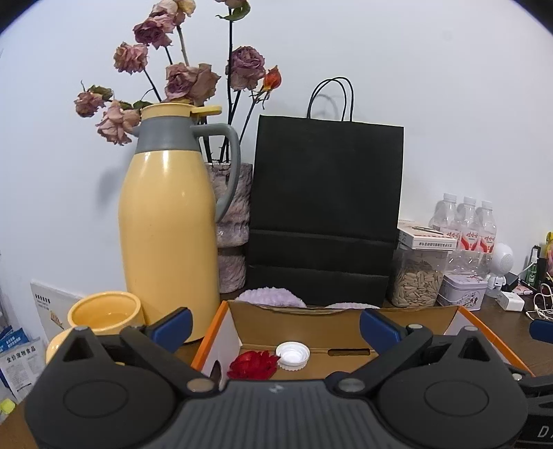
Let me know the depth of the lilac fuzzy cloth near column 271, row 296. Measure in m. Answer in a sentence.
Answer:
I'd say 0.323 meters.
Let me know the depth of the red artificial flower near column 252, row 364. Measure in m. Answer in a sentence.
Answer:
I'd say 0.226 meters.
Let me know the depth of the white bottle cap near column 293, row 355. Measure in m. Answer in a sentence.
Answer:
I'd say 0.286 meters.
Let me know the depth of the spot at column 268, row 277. Measure in m. Answer in a sentence.
Answer:
I'd say 0.454 meters.
Let me know the depth of the spot at column 177, row 192. Measure in m. Answer in a sentence.
Answer:
I'd say 0.277 meters.
Let me know the depth of the open cardboard box near column 346, row 321. Measure in m. Answer in a sentence.
Answer:
I'd say 0.300 meters.
is the black paper bag near column 325, row 207 behind the spot at column 144, row 397 depth-wise
Yes or no?
Answer:
Yes
i need the depth for the yellow cup near column 107, row 313
Measure in m. Tell me briefly.
Answer:
Approximately 0.268 meters.
